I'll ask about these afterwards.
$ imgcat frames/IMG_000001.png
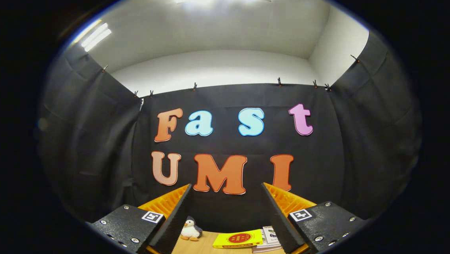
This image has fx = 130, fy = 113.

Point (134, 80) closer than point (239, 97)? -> No.
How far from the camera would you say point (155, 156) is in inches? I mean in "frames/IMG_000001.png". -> 39.9
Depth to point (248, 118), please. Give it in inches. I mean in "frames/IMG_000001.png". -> 40.7
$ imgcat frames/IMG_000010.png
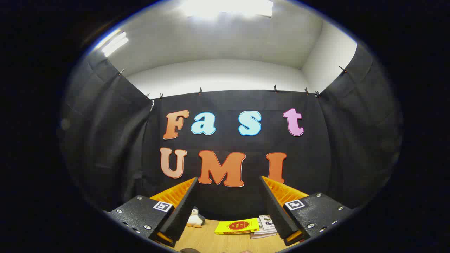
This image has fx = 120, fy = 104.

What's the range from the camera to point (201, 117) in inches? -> 43.5
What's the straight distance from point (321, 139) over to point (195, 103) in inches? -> 55.4
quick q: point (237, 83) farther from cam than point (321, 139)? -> Yes.
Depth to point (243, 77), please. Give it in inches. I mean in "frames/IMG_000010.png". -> 74.7
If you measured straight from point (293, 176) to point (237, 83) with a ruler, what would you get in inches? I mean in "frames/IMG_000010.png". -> 69.6
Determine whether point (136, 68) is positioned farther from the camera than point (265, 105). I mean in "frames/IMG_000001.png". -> Yes.
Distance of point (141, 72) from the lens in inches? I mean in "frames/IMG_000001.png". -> 86.4
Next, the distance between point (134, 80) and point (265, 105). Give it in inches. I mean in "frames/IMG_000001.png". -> 106.0
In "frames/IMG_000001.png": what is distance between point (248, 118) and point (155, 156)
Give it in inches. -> 35.5
